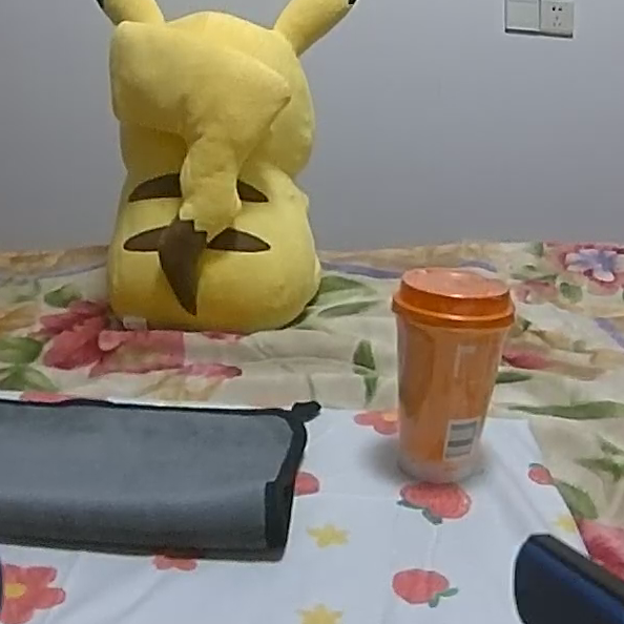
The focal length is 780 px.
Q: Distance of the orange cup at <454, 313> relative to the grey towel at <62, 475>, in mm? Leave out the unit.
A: 272
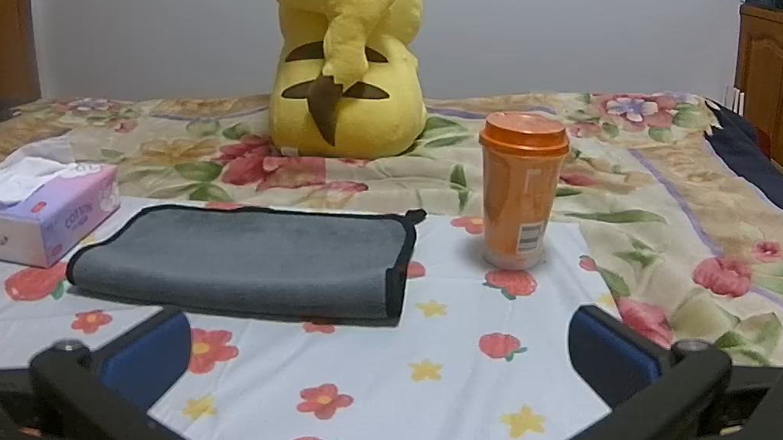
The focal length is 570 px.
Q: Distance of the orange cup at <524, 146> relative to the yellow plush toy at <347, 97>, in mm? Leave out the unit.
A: 379
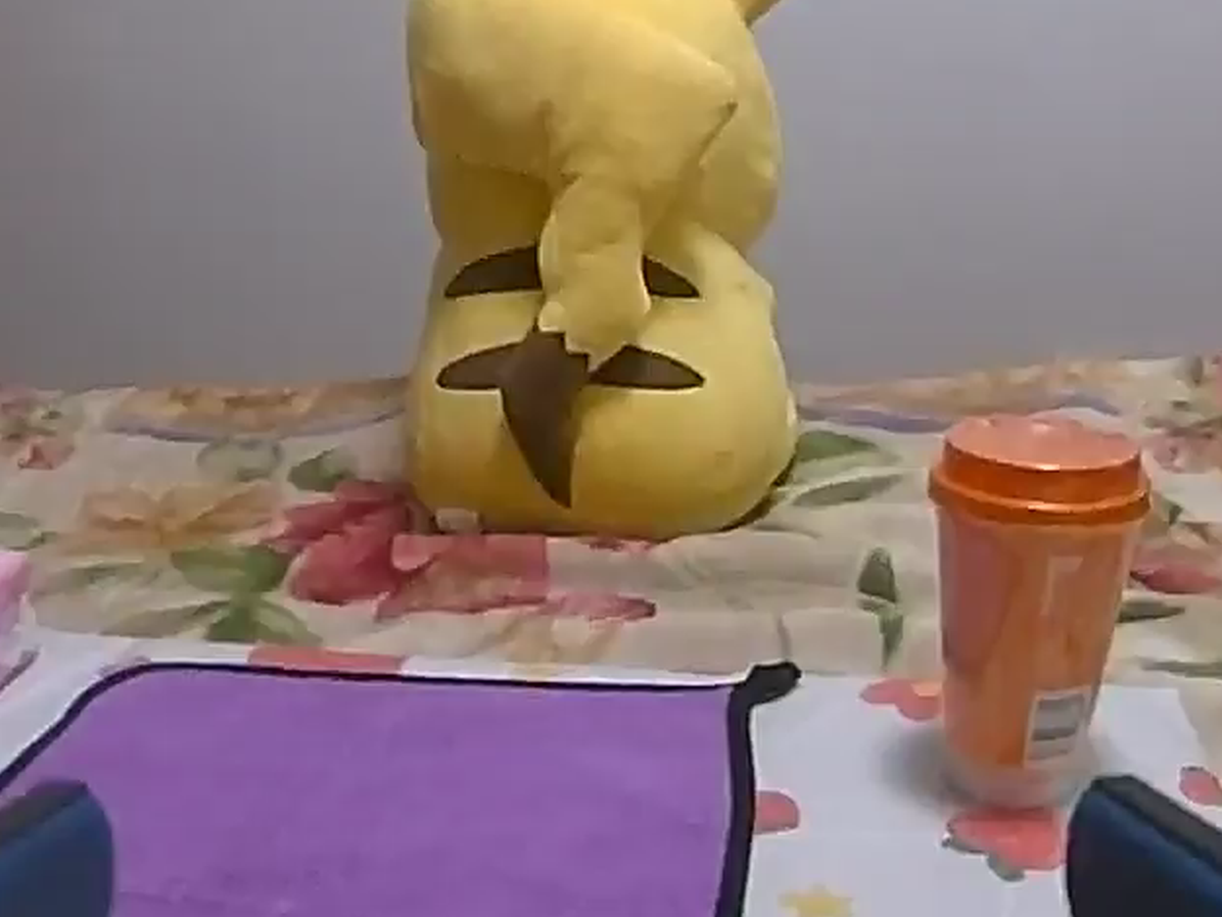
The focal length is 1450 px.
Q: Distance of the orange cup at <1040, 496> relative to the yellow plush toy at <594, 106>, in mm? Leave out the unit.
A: 395
